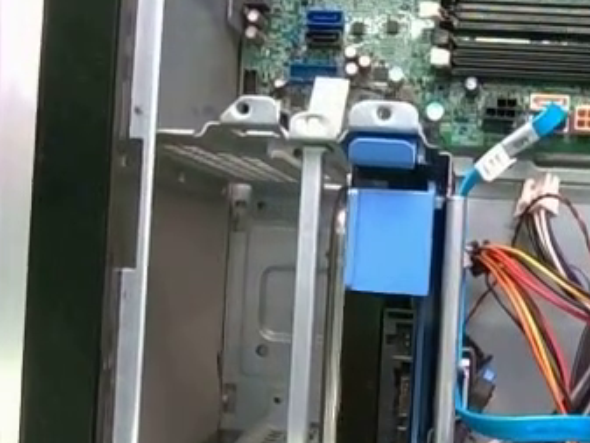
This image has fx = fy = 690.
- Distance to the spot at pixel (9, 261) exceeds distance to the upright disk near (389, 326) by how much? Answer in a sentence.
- Along the optical axis, the spot at pixel (9, 261) is offset behind the upright disk near (389, 326) by 192 millimetres.
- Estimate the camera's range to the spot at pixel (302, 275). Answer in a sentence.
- Along the camera's viewing axis, the spot at pixel (302, 275) is 182 millimetres out.
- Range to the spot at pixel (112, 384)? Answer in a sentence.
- The spot at pixel (112, 384) is at a depth of 175 millimetres.
